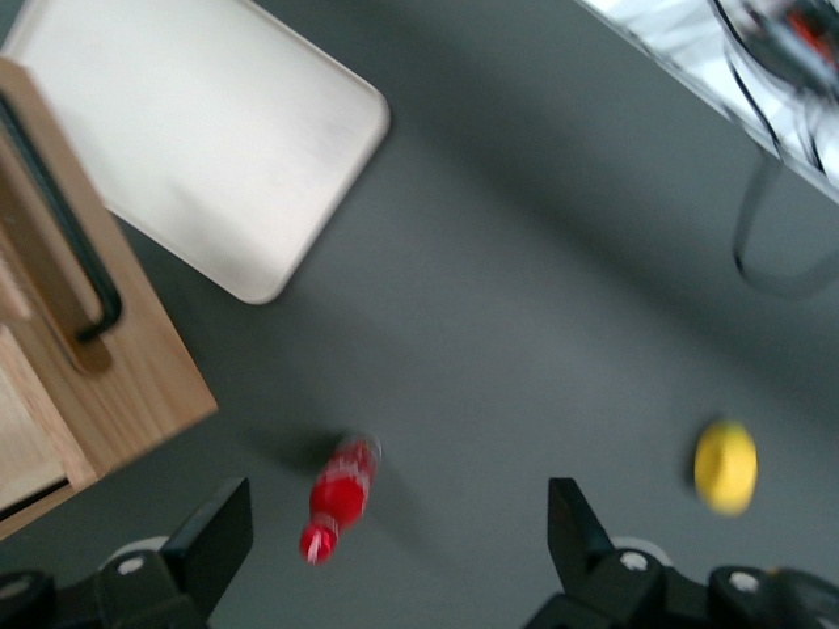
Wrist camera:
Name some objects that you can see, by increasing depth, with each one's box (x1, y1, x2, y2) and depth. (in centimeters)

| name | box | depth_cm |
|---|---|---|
| red soda bottle | [300, 435, 381, 565] | 45.1 |
| yellow object | [693, 421, 758, 516] | 51.7 |
| white tray | [3, 0, 388, 303] | 55.2 |

